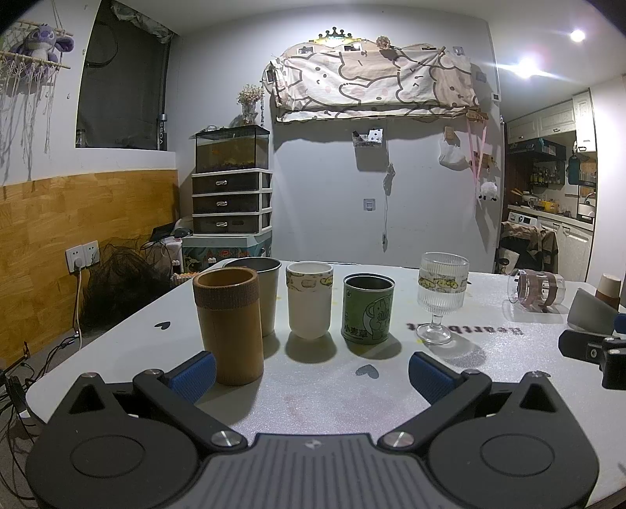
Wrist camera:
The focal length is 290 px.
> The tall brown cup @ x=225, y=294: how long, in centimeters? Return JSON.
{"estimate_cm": 13.3}
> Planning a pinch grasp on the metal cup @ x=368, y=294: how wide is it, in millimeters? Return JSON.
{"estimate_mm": 66}
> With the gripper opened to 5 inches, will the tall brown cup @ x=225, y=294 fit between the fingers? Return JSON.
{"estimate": true}
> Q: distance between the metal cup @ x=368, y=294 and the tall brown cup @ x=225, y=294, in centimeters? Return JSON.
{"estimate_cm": 18.5}
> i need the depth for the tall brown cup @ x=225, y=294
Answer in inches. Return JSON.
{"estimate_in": 10.7}
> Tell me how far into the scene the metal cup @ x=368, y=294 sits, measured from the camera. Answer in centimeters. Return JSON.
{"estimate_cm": 37.2}
